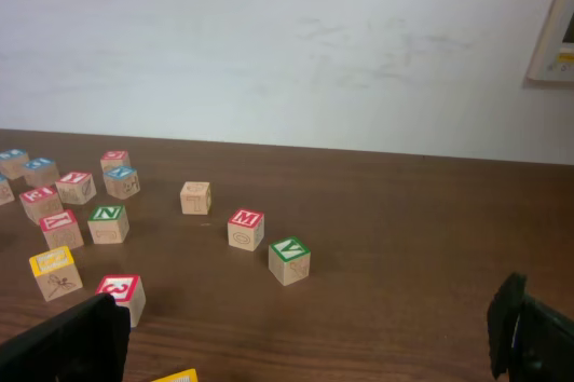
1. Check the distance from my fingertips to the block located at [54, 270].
The gap is 29.0 cm.
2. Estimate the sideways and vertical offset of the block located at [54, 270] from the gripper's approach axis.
Shift 20.4 cm to the left and 11.8 cm down.
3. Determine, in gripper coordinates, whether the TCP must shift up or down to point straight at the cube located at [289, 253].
In the gripper's own frame, pointing straight at the cube located at [289, 253] requires the gripper to move down.
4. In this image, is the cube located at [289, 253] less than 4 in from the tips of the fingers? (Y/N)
N
